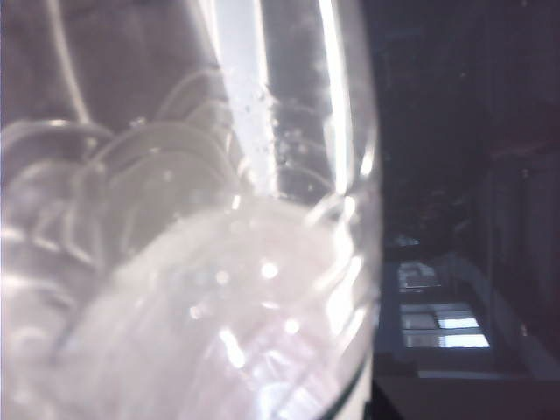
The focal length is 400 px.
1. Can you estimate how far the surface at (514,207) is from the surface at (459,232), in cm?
6.2 cm
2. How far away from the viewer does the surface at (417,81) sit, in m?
0.443 m
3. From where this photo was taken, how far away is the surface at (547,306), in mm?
448 mm
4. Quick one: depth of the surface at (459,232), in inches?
17.9 in
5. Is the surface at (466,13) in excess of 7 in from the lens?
Yes
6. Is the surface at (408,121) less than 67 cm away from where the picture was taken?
Yes
